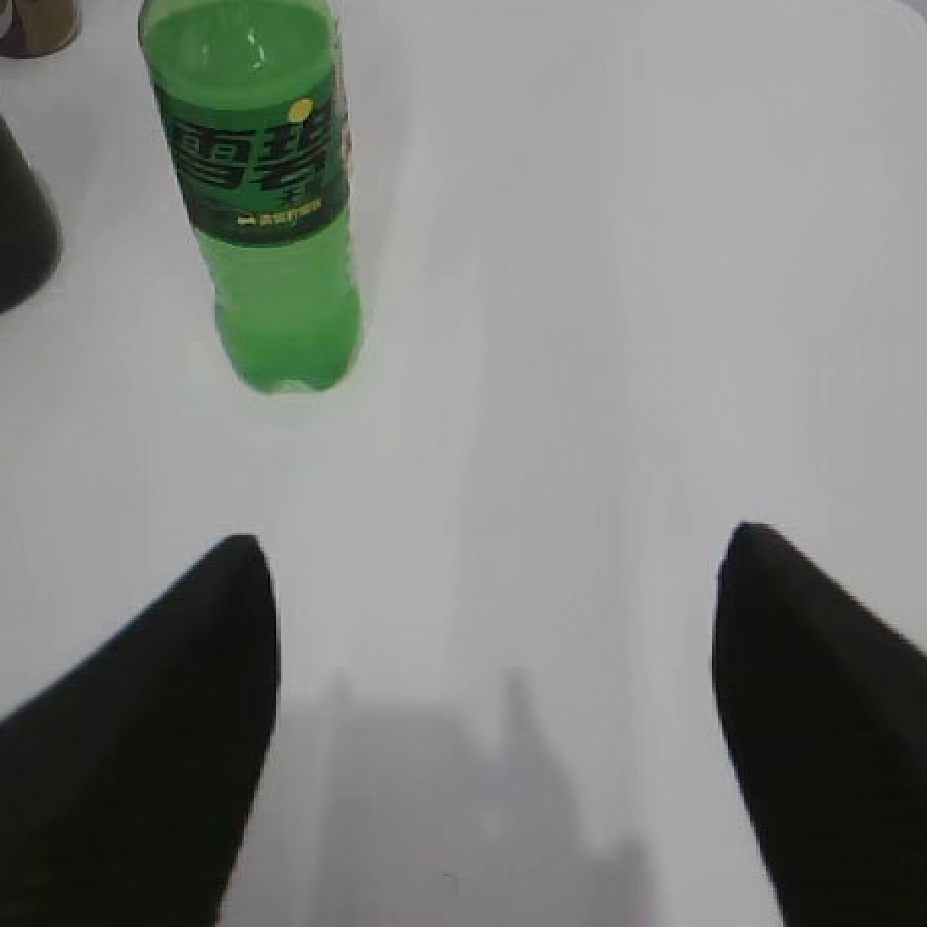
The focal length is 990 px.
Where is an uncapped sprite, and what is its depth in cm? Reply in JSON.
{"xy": [267, 196], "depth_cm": 32.3}
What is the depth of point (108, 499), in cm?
38.6
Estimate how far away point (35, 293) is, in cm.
44.9
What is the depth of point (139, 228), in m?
0.478
